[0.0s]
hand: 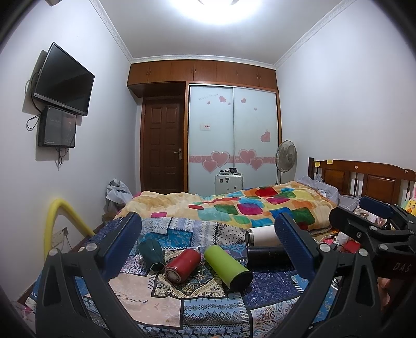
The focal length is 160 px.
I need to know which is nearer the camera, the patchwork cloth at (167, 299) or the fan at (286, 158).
the patchwork cloth
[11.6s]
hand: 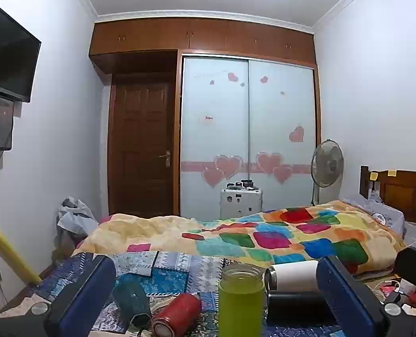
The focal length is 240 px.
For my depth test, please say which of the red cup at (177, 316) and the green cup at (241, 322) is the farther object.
the red cup
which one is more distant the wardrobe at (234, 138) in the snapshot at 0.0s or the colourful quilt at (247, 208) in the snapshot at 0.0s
the wardrobe
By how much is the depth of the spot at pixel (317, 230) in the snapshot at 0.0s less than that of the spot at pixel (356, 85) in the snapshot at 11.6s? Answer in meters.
0.93 m
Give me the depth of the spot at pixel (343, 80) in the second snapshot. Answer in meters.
about 1.96 m
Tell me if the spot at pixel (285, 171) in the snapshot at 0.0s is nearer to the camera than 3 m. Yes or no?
yes
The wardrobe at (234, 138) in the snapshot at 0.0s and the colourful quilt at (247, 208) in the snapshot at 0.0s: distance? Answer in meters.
about 1.57 m
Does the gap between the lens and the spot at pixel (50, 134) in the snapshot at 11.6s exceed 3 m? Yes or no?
no
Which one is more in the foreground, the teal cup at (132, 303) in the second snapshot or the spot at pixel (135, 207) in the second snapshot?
the teal cup at (132, 303) in the second snapshot
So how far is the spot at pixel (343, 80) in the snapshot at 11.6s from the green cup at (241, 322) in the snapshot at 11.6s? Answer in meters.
about 2.35 m
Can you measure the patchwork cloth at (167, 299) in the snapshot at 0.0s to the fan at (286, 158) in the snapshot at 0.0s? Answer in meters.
about 2.04 m
